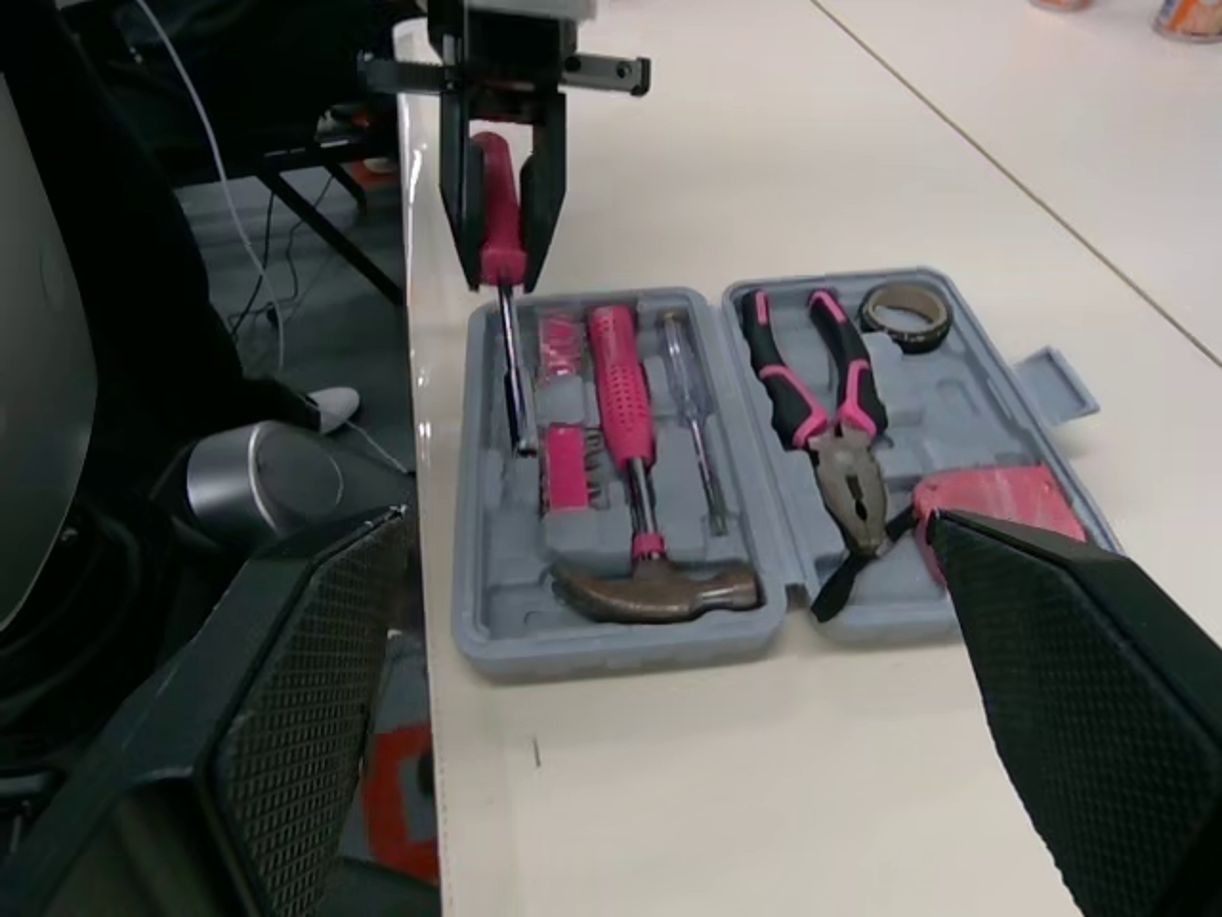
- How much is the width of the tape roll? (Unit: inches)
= 1.7
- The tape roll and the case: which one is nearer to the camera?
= case
